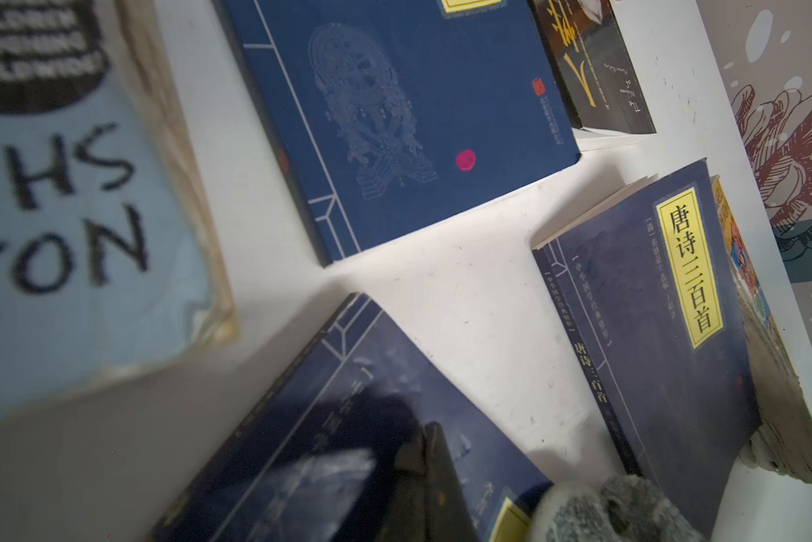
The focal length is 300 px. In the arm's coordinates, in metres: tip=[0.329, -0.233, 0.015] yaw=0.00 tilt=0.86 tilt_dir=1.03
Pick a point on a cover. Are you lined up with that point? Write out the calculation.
Cover: at (580, 30)
Where the gripper would land if lowered vertically: (403, 429)
Offset right in the picture ≈ 0.122 m
Offset up in the picture ≈ 0.217 m
Picture right, in the arm's axes = (cos(yaw), sin(yaw)) = (cos(0.00), sin(0.00)) = (1.000, 0.000)
Picture up, in the arm's axes = (-sin(yaw), cos(yaw)) = (0.000, 1.000)
Move = offset right × picture right + offset up × picture up = 0.122 × (1.000, 0.000) + 0.217 × (0.000, 1.000) = (0.122, 0.217) m
Target = tip + move = (0.329, -0.233) + (0.122, 0.217) = (0.451, -0.016) m
Length of the move = √(0.122² + 0.217²) = 0.249 m
Lined up (within 0.02 m)? 0.249 ≥ 0.02, so no
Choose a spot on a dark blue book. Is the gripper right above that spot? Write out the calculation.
Dark blue book: at (634, 266)
Where the gripper would land if lowered vertically: (403, 429)
Offset right in the picture ≈ 0.140 m
Offset up in the picture ≈ 0.068 m
Picture right, in the arm's axes = (cos(yaw), sin(yaw)) = (cos(0.00), sin(0.00)) = (1.000, 0.000)
Picture up, in the arm's axes = (-sin(yaw), cos(yaw)) = (0.000, 1.000)
Move = offset right × picture right + offset up × picture up = 0.140 × (1.000, 0.000) + 0.068 × (0.000, 1.000) = (0.140, 0.068) m
Target = tip + move = (0.329, -0.233) + (0.140, 0.068) = (0.469, -0.165) m
Length of the move = √(0.140² + 0.068²) = 0.156 m
Lined up (within 0.02 m)? 0.156 ≥ 0.02, so no
